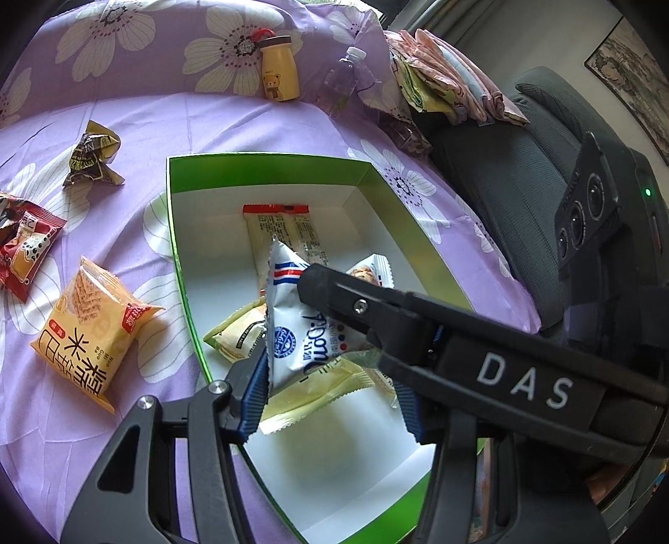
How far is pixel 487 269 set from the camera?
46.6cm

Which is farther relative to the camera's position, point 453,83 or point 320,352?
point 453,83

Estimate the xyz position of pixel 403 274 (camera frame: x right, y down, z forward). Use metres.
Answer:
(0.068, 0.001, 0.252)

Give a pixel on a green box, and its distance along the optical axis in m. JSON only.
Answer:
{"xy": [268, 159], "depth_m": 0.189}

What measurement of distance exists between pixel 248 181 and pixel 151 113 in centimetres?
23.9

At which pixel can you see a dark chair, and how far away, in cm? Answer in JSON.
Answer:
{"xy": [523, 176], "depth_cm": 54.1}

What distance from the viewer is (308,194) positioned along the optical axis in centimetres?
25.2

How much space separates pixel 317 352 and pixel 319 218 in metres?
0.20

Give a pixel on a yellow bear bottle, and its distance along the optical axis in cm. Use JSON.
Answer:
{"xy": [278, 69], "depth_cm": 35.6}

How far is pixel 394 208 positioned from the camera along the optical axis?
0.796ft

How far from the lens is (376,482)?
0.489ft

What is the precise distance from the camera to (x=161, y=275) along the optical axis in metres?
0.17

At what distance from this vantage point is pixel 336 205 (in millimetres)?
291

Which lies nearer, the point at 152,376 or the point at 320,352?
the point at 320,352

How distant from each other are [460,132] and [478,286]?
528mm

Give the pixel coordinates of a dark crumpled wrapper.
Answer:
(92, 155)

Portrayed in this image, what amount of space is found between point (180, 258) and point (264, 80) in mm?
407

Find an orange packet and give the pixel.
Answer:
(92,331)

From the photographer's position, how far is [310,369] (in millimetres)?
97

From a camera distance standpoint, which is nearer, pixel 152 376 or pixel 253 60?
pixel 152 376

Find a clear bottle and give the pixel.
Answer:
(343, 75)

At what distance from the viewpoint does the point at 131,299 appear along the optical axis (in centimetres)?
12.9

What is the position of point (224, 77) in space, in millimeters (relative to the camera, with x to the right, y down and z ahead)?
(-209, -369, 344)
